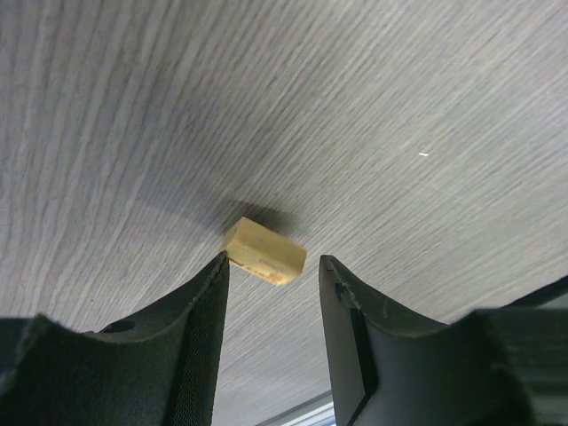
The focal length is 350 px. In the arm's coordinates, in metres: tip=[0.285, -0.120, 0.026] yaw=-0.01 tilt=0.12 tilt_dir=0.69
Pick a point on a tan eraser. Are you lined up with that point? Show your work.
Tan eraser: at (264, 253)
Where the gripper would land: (277, 257)
Gap right in the image ~ -0.005 m
Gap up in the image ~ 0.010 m
Image right, in the arm's axes = (cos(yaw), sin(yaw)) = (cos(-0.01), sin(-0.01)) = (1.000, -0.010)
Image up, in the arm's axes = (-sin(yaw), cos(yaw)) = (0.010, 1.000)
Move = gap right * image right + gap up * image up = -0.005 * (1.000, -0.010) + 0.010 * (0.010, 1.000) = (-0.005, 0.010) m
New position = tip + move = (0.285, -0.120) + (-0.005, 0.010) = (0.280, -0.110) m
Length of the move = sqrt((-0.005)**2 + 0.010**2) = 0.011 m
Lined up (within 0.02 m)? 0.011 < 0.02, so yes
